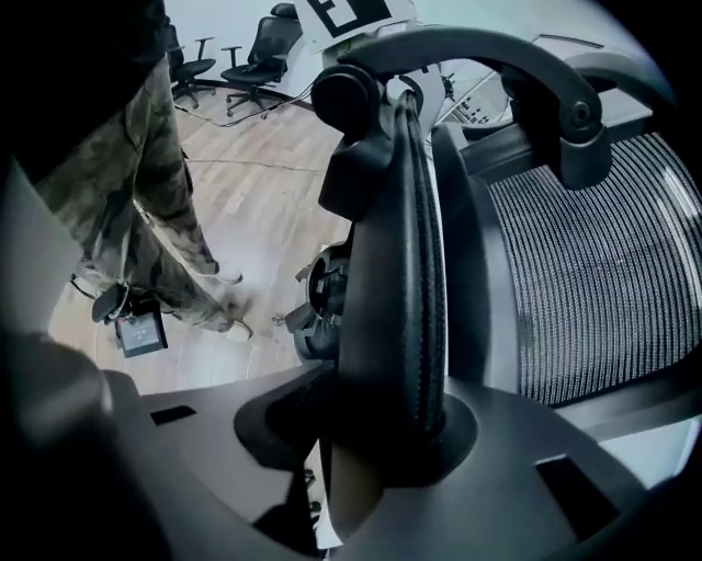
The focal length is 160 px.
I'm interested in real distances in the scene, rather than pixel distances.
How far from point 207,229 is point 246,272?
0.393 meters

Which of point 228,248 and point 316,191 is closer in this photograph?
point 228,248

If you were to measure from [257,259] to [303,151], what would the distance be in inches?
43.87

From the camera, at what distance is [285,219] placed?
1.075 meters

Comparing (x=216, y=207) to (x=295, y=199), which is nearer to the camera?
(x=216, y=207)

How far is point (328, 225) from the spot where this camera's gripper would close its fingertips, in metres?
1.211

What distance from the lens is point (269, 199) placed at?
104.9cm

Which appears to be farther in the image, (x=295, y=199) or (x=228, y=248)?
(x=295, y=199)

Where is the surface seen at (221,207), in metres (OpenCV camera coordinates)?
(-0.883, -0.480, 0.887)

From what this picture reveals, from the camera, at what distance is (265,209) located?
102.5cm

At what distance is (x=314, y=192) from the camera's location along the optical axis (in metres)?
1.224

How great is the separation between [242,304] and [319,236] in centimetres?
67.7

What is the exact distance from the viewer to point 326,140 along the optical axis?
144.0cm

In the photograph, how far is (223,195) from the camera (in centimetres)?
90.5

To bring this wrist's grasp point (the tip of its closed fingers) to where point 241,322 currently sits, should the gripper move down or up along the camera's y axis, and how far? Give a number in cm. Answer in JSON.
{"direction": "down", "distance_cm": 19.5}

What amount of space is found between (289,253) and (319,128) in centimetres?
157.4

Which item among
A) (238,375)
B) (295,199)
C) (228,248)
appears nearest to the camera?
(238,375)

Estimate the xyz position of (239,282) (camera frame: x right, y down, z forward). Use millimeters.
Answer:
(-668, 18, 869)

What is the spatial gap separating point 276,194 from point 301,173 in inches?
12.35

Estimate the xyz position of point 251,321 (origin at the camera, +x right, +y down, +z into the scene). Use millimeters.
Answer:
(-581, 245, 852)

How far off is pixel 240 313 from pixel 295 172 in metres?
1.151

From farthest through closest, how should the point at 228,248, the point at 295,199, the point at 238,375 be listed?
the point at 295,199
the point at 228,248
the point at 238,375

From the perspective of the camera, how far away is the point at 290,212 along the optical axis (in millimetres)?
1100

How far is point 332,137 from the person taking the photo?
4.909ft

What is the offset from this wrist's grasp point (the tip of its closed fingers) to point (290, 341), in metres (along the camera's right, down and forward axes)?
(-0.368, 0.319, 0.815)

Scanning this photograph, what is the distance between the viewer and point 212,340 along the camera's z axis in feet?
2.377
